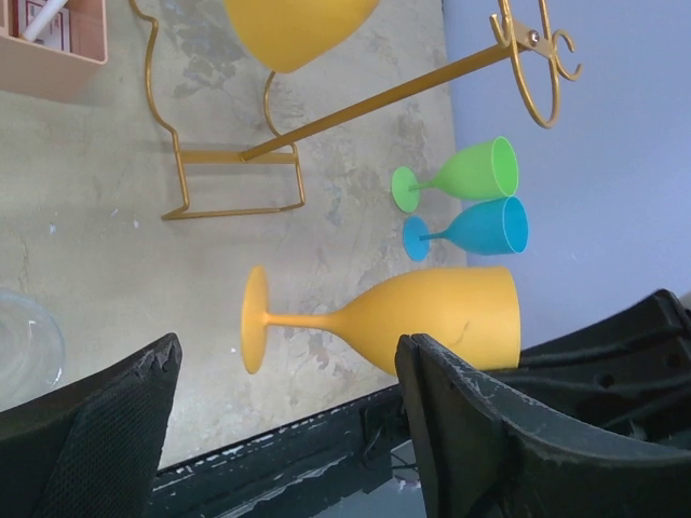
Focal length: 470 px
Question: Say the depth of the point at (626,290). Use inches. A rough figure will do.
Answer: 30 in

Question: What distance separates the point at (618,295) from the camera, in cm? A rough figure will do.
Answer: 77 cm

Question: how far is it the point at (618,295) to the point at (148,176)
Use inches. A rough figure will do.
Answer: 29 in

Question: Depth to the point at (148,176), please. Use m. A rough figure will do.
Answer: 0.44 m

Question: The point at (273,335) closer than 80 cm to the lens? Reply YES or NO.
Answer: YES

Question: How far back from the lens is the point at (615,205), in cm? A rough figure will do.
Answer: 77 cm

